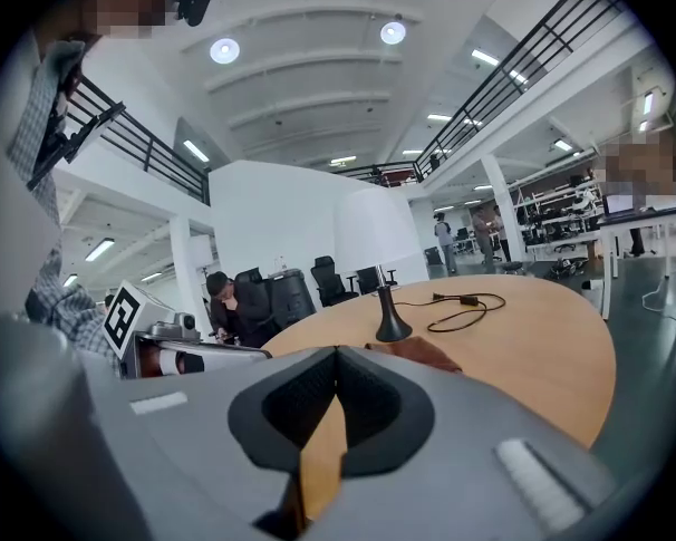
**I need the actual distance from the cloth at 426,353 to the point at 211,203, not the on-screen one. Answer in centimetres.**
~391.2 cm

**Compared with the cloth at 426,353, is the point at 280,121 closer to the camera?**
no

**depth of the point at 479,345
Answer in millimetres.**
~235 mm

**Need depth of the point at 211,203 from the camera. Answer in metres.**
~2.733 m

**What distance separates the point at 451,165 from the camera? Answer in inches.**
~123.9 in

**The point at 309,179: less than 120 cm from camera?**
no

